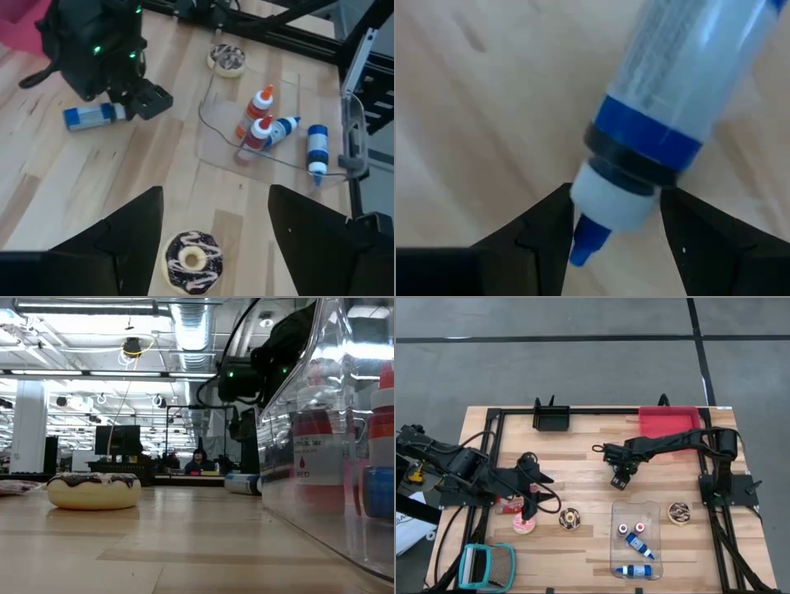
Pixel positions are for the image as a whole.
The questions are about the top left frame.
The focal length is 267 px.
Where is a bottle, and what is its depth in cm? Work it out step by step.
Position in the image: (93, 117)
Endpoints: (92, 106), (96, 126)
Size in the image = sqrt((96 - 92)^2 + (126 - 106)^2) = 20 px
Physical size: about 3.4 cm
Depth = focal length * physical size / size in the image = 267 * 3.4 / 20 = 45.4 cm
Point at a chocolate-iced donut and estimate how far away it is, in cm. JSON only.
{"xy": [193, 262], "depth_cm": 34.7}
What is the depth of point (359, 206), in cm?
46.3
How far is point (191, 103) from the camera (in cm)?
52.0
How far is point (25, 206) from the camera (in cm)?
37.3
